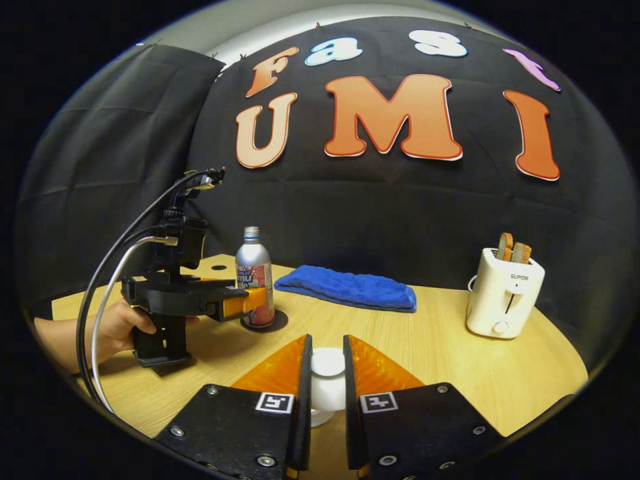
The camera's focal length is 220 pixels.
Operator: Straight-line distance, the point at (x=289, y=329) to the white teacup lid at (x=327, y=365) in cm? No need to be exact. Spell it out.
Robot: twenty-eight centimetres
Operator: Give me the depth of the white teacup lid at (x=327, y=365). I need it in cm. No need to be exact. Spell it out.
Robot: eleven centimetres
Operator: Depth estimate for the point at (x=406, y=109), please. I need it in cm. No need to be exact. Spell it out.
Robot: forty-two centimetres
